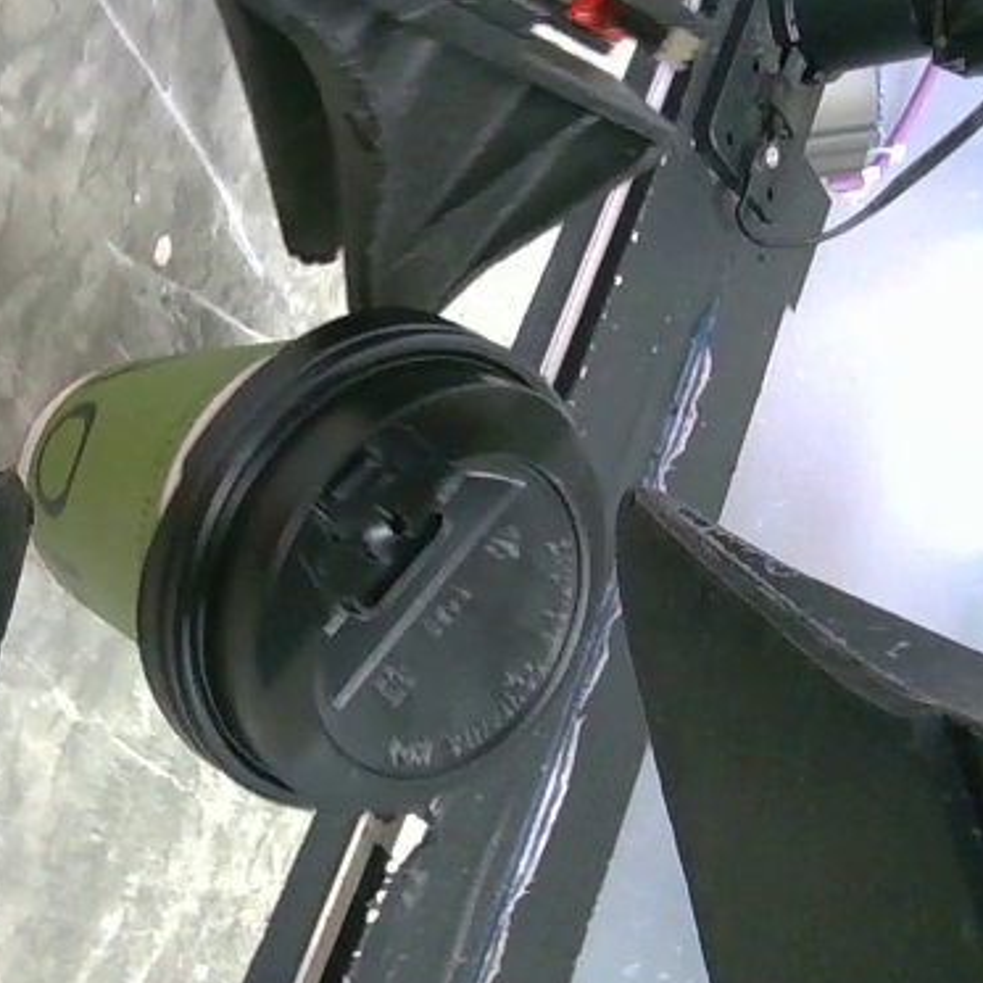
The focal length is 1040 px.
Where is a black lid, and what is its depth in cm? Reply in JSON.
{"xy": [375, 567], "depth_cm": 16.4}
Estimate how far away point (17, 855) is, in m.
0.260
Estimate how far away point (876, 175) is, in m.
0.528
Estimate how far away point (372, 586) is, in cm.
16.5
